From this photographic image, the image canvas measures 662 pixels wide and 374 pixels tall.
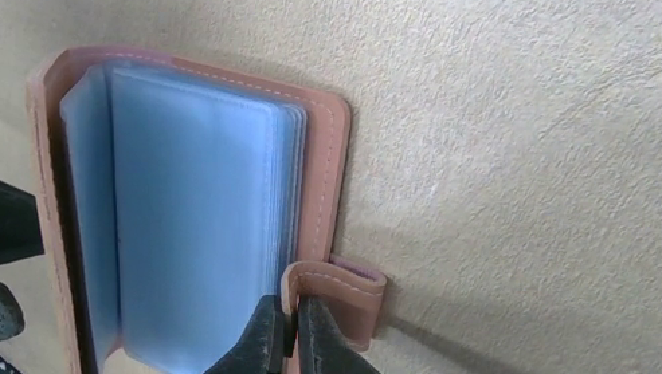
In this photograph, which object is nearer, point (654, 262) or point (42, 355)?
point (654, 262)

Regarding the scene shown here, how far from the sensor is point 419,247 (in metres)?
0.140

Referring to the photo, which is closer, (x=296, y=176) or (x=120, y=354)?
(x=296, y=176)

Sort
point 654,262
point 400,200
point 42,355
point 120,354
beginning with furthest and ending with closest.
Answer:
point 42,355
point 120,354
point 400,200
point 654,262

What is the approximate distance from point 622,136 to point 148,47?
0.412 feet

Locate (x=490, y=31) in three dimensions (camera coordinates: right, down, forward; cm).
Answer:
(3.1, -3.0, 11.9)

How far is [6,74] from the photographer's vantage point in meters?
0.214

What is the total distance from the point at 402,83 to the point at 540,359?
69 mm

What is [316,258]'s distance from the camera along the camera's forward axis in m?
0.153

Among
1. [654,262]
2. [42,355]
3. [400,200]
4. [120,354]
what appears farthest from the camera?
[42,355]

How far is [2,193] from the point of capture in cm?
14.4

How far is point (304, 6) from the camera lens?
0.460ft

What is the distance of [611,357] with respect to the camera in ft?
0.399

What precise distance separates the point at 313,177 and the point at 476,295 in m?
0.048

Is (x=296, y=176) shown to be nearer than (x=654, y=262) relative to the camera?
No

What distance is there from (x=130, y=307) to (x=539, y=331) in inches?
4.97

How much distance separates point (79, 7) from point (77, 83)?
1.85 inches

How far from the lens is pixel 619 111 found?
0.111m

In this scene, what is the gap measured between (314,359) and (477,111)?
62mm

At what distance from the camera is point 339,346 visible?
0.338ft

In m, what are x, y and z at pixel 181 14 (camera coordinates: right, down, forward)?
(-0.041, -0.046, 0.161)

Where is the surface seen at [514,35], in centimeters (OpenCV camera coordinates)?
(3.5, -2.9, 11.7)

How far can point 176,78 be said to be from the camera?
6.04 inches
